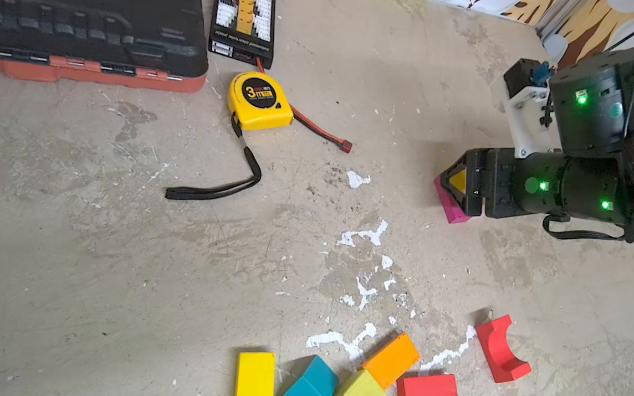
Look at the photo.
**Question:** Is it more than 20 cm from the camera to the surface at (348, 325)? Format: JSON
**Answer:** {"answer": true}

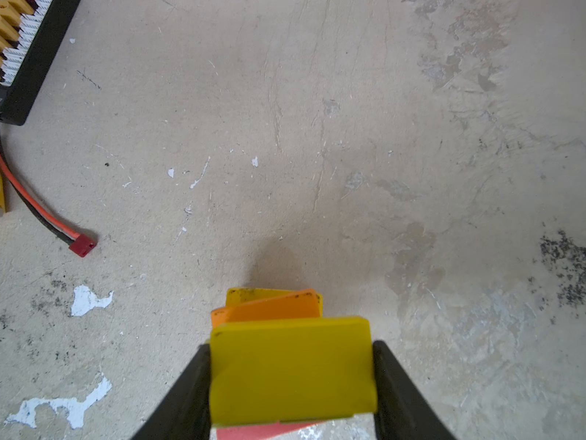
**Question:** Is it more than 29 cm from the camera to the surface at (472, 190)? Format: JSON
**Answer:** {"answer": false}

